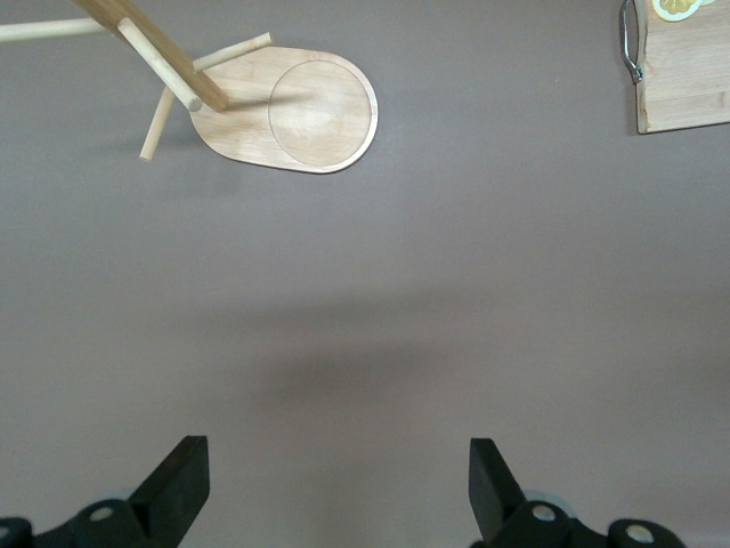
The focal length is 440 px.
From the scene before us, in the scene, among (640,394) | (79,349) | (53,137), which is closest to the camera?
(53,137)

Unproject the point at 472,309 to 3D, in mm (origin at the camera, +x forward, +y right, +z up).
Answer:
(574, 135, -40)

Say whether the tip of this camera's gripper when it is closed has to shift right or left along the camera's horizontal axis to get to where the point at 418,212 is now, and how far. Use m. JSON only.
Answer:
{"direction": "right", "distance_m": 0.072}

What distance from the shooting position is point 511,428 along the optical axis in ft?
1.988

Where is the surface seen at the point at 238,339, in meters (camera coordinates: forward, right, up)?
(0.564, -0.166, -0.077)

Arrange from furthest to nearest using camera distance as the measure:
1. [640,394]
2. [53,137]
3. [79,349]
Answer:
[640,394]
[79,349]
[53,137]

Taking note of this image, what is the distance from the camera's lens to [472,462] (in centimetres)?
14.7

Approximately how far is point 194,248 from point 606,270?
20.75 inches

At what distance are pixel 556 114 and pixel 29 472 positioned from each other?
2.680 ft

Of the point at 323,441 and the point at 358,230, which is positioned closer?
the point at 358,230

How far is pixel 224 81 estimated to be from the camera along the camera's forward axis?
504 mm

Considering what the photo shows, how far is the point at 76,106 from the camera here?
19.99 inches

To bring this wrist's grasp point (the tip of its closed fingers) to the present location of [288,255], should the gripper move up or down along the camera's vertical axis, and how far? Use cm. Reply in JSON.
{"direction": "up", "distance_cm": 9.2}

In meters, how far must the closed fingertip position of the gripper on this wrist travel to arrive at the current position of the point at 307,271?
0.402

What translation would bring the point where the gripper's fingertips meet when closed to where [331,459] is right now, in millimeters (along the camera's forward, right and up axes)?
(435, -40, -183)

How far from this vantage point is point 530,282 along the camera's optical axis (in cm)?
57.2

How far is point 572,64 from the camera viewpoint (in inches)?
20.87

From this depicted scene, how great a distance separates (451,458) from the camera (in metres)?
0.608

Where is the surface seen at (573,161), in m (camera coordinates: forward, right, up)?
(0.550, 0.256, 0.147)

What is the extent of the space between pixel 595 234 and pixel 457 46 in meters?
0.291

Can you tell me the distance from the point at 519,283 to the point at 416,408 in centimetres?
21.3

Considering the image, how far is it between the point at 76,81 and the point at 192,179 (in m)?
0.166

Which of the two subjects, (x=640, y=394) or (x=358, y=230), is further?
(x=640, y=394)

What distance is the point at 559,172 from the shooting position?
1.808 feet

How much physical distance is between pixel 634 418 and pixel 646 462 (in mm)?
73

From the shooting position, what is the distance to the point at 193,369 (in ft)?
1.862
